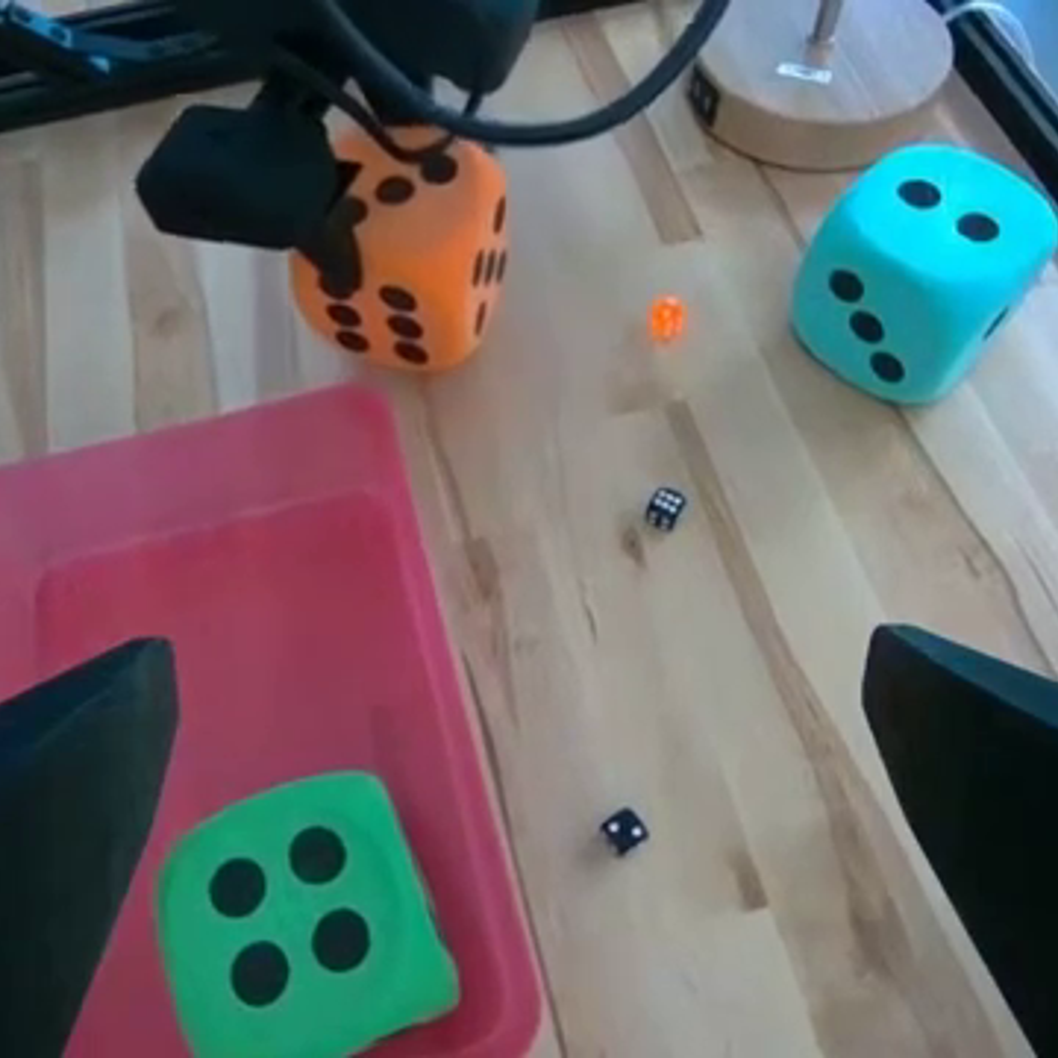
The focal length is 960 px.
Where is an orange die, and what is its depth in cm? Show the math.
Pixel: (409, 318)
Edges: (364, 354), (443, 152)
Size in the image = sqrt((443 - 364)**2 + (354 - 152)**2) = 217 px
Actual size ~ 9.8 cm
Distance = focal length * actual size / size in the image = 960 * 9.8 / 217 = 43.4 cm
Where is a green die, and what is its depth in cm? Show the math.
Pixel: (312, 968)
Edges: (168, 976), (418, 880)
Size in the image = sqrt((418 - 168)**2 + (976 - 880)**2) = 268 px
Actual size ~ 7.8 cm
Distance = focal length * actual size / size in the image = 960 * 7.8 / 268 = 27.9 cm
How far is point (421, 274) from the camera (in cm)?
39.2
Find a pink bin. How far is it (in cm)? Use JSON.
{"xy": [213, 533], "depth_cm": 44.0}
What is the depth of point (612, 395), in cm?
46.2
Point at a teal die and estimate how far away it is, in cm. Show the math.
Pixel: (938, 236)
Edges: (835, 205), (997, 327)
Size in the image = sqrt((997 - 835)**2 + (327 - 205)**2) = 203 px
Actual size ~ 8.3 cm
Distance = focal length * actual size / size in the image = 960 * 8.3 / 203 = 39.3 cm
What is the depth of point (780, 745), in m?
0.38
